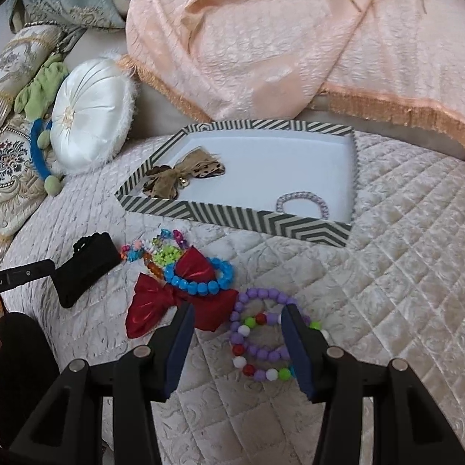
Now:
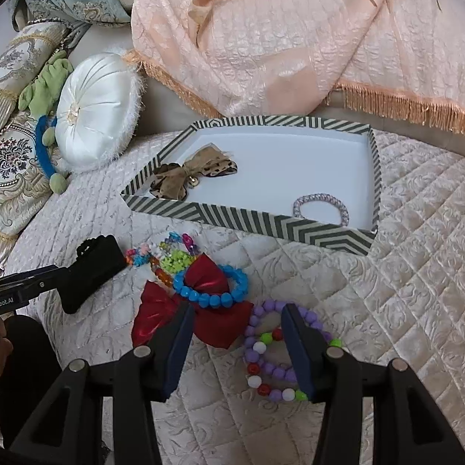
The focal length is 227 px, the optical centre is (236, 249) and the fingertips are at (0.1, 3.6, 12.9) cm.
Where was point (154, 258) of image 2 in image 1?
[147, 253]
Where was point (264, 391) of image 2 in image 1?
[248, 372]
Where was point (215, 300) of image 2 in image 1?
[202, 288]
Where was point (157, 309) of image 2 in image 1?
[150, 298]
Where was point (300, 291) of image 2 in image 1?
[282, 280]
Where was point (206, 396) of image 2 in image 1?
[195, 378]
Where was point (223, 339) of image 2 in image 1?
[210, 323]
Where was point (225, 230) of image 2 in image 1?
[213, 226]
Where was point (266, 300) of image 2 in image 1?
[250, 288]
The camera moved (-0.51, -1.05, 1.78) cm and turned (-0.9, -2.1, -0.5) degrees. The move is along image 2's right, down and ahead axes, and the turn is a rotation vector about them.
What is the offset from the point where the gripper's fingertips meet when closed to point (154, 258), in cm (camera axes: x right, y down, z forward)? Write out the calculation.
Match in image 1: (147, 253)
Lens distortion: small
Without the rotation = (147, 253) rotated by (0.9, 2.1, 0.5) degrees = (156, 249)
Disparity in y = 249 − 258 = -9 px, too small to triangulate
Depth by eye ≈ 24.3 cm
Right of the camera ≈ -9.1 cm
Down from the camera ≈ 1.0 cm
Offset = (right, down, depth) − fingertips = (-9.1, 1.0, 24.3) − (0.1, 3.6, 12.9) = (-9.2, -2.6, 11.4) cm
Between the fingers? no
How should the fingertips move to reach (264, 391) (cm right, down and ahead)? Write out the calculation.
Match in image 1: (248, 372)
Lens distortion: too large to triangulate
Depth by eye ≈ 13.5 cm
Right of the camera ≈ 2.0 cm
Down from the camera ≈ 9.9 cm
Offset = (right, down, depth) − fingertips = (2.0, 9.9, 13.5) − (0.1, 3.6, 12.9) = (1.9, 6.3, 0.6) cm
Between the fingers? no
